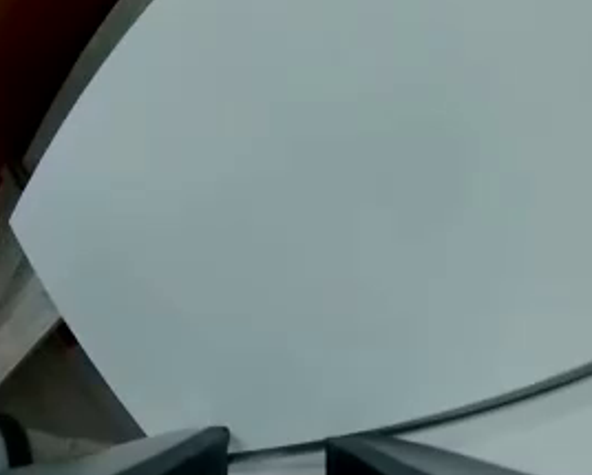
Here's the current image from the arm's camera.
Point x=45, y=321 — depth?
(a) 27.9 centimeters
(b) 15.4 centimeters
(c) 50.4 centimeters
b

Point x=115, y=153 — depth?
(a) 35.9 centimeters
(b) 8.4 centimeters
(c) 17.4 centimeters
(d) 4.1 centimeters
b

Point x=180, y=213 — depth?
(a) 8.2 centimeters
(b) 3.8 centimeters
a

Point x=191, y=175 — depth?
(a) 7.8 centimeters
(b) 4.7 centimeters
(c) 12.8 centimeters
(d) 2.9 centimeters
a

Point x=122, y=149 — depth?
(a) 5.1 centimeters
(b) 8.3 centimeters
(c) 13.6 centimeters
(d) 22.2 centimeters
b

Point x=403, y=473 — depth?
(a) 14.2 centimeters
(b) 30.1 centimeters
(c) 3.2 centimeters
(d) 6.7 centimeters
d

